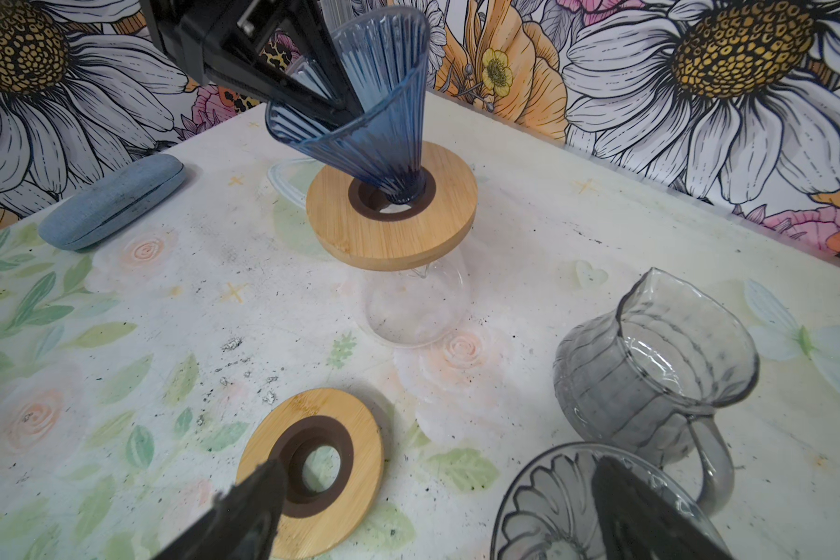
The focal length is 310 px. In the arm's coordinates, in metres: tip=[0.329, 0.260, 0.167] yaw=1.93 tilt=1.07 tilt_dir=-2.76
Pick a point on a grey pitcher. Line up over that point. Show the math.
Grey pitcher: at (658, 389)
Spot straight below the gripper: (445, 507)
Offset right in the picture ≈ 0.121 m
Offset up in the picture ≈ 0.046 m
Picture right, in the arm's axes = (cos(yaw), sin(yaw)) = (cos(1.93), sin(1.93)) = (-0.352, 0.936)
Picture up, in the arm's axes = (-sin(yaw), cos(yaw)) = (-0.936, -0.352)
Move = offset right × picture right + offset up × picture up = 0.121 × (-0.352, 0.936) + 0.046 × (-0.936, -0.352) = (-0.086, 0.097) m
Goal = tip + move = (0.329, 0.260) + (-0.086, 0.097) = (0.243, 0.357) m
Length of the move = √((-0.086)² + 0.097²) = 0.130 m
Already lined up (within 0.02 m)? 0.130 ≥ 0.02, so no
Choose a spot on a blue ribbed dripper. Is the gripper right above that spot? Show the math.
Blue ribbed dripper: at (381, 43)
Spot straight below the gripper: (445, 507)
Offset right in the picture ≈ -0.029 m
Offset up in the picture ≈ 0.202 m
Picture right, in the arm's axes = (cos(yaw), sin(yaw)) = (cos(1.93), sin(1.93)) = (-0.352, 0.936)
Picture up, in the arm's axes = (-sin(yaw), cos(yaw)) = (-0.936, -0.352)
Move = offset right × picture right + offset up × picture up = -0.029 × (-0.352, 0.936) + 0.202 × (-0.936, -0.352) = (-0.179, -0.098) m
Goal = tip + move = (0.329, 0.260) + (-0.179, -0.098) = (0.150, 0.162) m
Length of the move = √((-0.179)² + (-0.098)²) = 0.204 m
Lined up (within 0.02 m)? 0.204 ≥ 0.02, so no
